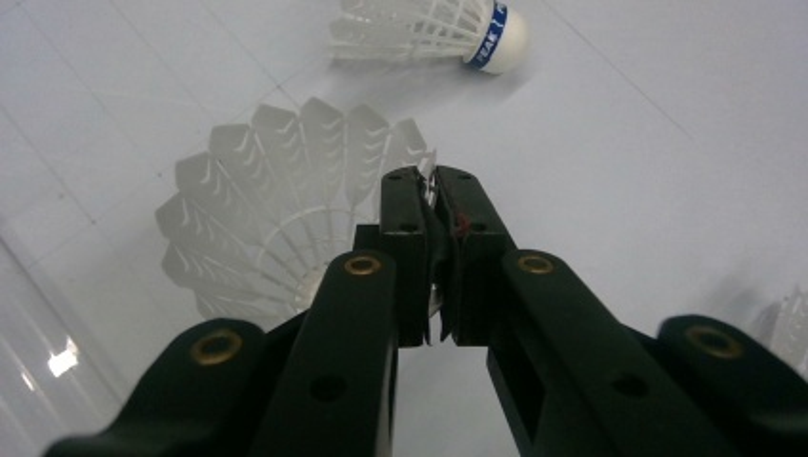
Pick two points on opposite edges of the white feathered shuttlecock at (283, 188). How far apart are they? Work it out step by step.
Real span ≈ 9.6 cm
Endpoints: (193, 289), (356, 107)
Span in the image = √((356 - 193)² + (289 - 107)²) = 244 px
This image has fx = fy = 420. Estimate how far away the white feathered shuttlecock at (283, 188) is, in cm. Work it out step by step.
Distance from the camera = focal length × real span / span in the image = 420 × 9.6 / 244 = 16.5 cm
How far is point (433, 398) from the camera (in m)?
0.15
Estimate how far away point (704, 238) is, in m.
0.17
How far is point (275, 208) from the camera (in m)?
0.16
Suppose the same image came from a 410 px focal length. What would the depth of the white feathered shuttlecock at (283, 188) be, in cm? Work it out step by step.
Distance from the camera = focal length × real span / span in the image = 410 × 9.6 / 244 = 16.1 cm
